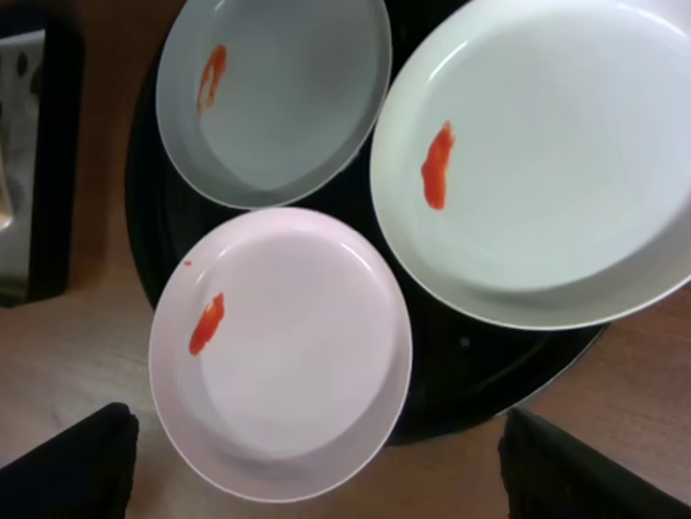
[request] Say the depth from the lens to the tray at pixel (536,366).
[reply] 27.1 centimetres.
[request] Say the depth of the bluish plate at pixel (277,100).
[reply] 34.4 centimetres.
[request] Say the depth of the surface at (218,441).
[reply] 32.8 centimetres.
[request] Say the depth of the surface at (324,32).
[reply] 33.2 centimetres.
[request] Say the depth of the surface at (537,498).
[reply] 8.2 centimetres.
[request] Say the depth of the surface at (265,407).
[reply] 32.8 centimetres.
